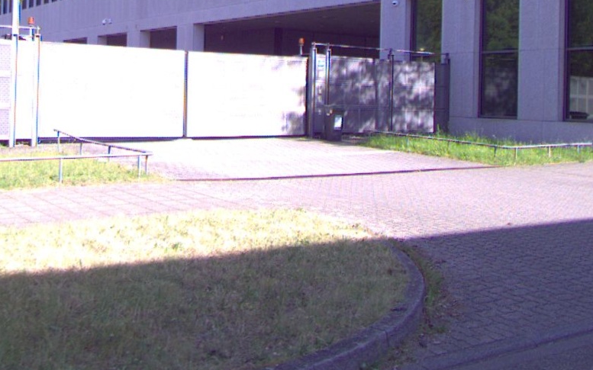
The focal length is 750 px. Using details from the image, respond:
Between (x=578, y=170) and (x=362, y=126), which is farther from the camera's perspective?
(x=362, y=126)

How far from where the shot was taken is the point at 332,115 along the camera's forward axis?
20.3 meters

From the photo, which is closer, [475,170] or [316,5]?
[475,170]

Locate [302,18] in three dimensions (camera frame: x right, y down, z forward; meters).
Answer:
(0.25, -7.63, 35.84)

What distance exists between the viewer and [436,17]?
24282 mm

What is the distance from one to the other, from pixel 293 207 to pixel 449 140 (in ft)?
33.3

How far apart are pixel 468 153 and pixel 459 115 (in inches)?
294

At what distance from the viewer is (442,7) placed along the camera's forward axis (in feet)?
79.2

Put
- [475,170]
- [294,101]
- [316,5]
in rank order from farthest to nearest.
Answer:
[316,5] → [294,101] → [475,170]

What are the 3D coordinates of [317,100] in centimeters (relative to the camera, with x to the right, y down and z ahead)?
(55, -224, 2093)

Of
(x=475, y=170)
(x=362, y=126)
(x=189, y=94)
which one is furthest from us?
(x=362, y=126)

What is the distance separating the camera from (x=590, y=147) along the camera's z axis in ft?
61.0

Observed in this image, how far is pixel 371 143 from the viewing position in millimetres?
17911

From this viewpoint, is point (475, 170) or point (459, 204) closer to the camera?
point (459, 204)

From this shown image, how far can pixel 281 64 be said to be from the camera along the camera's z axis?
20.2m

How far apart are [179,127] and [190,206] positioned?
1043 centimetres

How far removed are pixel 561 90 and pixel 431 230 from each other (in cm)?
1508

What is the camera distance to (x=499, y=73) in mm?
26113

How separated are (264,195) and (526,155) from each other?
9.01 m

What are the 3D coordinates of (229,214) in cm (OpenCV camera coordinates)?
(-72, 30, 799)

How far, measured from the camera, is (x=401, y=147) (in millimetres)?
17391

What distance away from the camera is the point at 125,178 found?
10090 mm

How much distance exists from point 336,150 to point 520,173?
390 cm
